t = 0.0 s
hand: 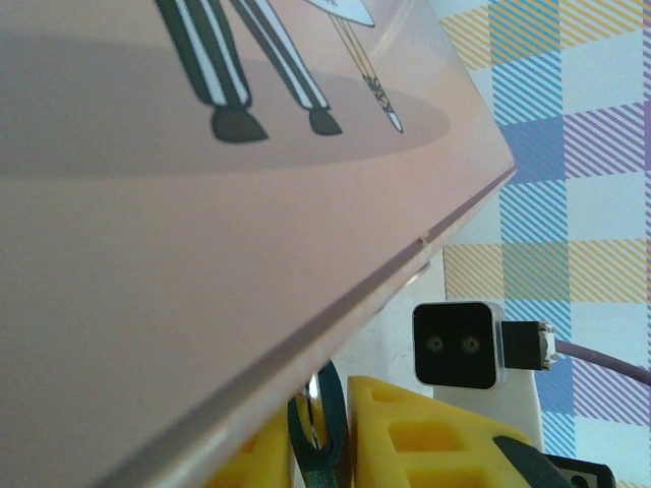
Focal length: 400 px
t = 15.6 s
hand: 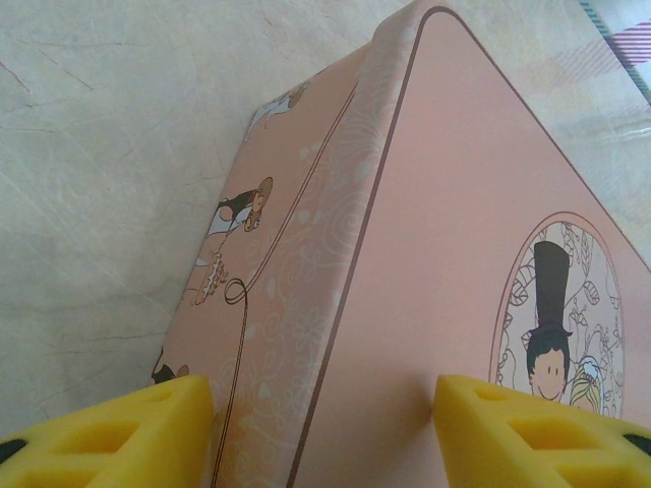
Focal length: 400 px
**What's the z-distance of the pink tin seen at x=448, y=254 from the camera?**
I'd estimate 99 mm.

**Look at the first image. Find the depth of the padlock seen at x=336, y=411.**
Close to 77 mm.

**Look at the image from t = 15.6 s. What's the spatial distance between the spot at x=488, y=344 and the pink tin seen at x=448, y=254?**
Straight line: 31 mm.

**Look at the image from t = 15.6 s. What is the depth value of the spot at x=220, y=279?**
About 121 mm.

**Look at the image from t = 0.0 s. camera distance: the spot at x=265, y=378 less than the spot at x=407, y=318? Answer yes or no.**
Yes

